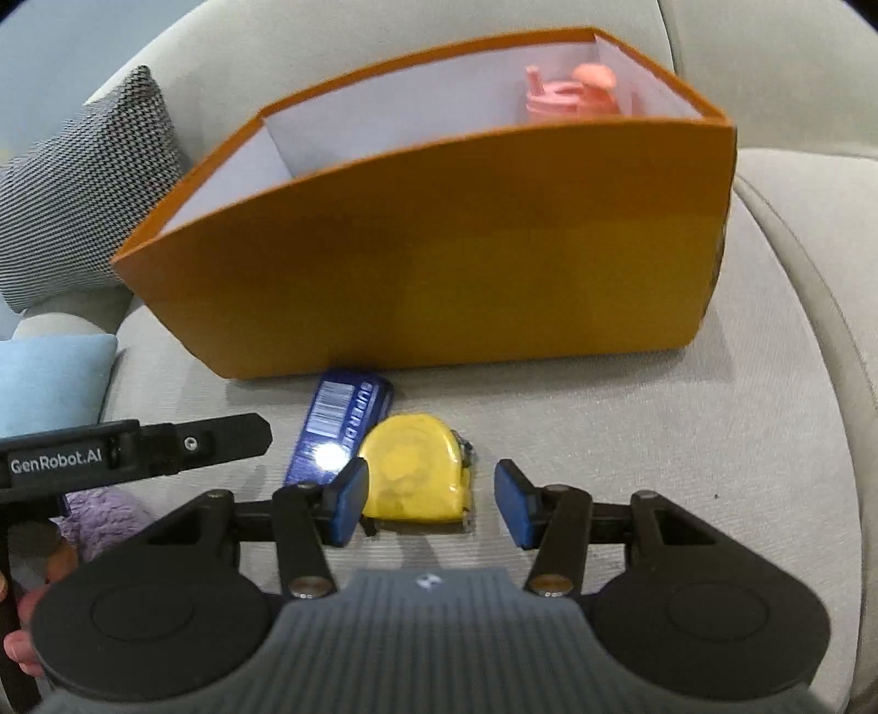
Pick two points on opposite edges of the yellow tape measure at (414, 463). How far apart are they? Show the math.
Real span ≈ 4.7 cm
Edges: (412, 413), (418, 524)
Span in pixels = √((418 - 412)² + (524 - 413)²) = 111 px
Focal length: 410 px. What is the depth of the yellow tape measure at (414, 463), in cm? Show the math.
Depth = focal length · real span / span in pixels = 410 · 4.7 / 111 = 17.4 cm
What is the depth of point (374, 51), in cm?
27.0
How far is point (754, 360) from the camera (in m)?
0.170
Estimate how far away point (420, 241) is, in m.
0.141
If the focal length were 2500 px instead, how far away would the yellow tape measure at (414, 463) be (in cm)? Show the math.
Depth = focal length · real span / span in pixels = 2500 · 4.7 / 111 = 105.9 cm
